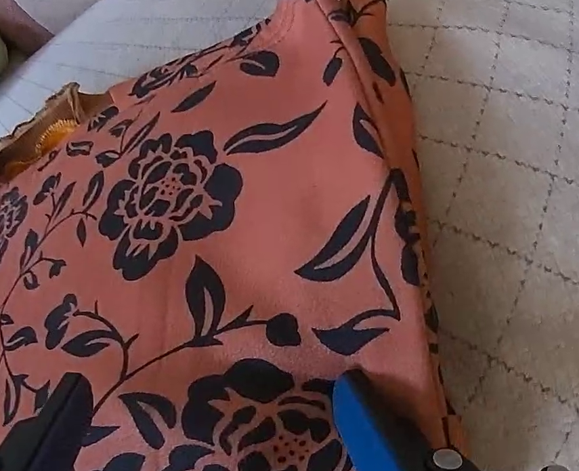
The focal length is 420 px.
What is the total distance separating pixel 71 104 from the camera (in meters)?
0.309

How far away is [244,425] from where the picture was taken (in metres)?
0.131

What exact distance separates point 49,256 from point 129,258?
7.6 centimetres

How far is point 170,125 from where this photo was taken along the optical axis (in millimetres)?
221

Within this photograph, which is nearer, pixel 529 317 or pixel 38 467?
pixel 38 467

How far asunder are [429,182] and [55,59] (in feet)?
1.716

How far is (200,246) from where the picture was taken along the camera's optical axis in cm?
17.3

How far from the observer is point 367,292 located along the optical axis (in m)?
0.133

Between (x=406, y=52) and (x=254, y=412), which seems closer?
(x=254, y=412)

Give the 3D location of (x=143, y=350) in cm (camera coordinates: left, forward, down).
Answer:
(6.0, 16.3, 4.8)

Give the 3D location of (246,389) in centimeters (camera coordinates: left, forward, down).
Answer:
(1.4, 13.8, 5.3)

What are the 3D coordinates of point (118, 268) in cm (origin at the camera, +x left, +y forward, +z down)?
(8.2, 19.0, 1.5)

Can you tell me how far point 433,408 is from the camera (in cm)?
10.9

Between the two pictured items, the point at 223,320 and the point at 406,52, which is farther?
the point at 406,52

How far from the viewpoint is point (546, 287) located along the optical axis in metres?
0.136

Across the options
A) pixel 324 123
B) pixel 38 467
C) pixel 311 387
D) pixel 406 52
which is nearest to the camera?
pixel 38 467

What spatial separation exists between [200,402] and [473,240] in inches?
4.79

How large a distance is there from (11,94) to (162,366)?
56.7 cm

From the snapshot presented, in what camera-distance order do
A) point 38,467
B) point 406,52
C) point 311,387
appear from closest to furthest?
point 38,467 < point 311,387 < point 406,52

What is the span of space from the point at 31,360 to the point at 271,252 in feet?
0.481

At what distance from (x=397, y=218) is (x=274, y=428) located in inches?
3.16

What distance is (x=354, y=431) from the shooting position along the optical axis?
0.100 meters

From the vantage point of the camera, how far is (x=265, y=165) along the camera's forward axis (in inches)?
6.89
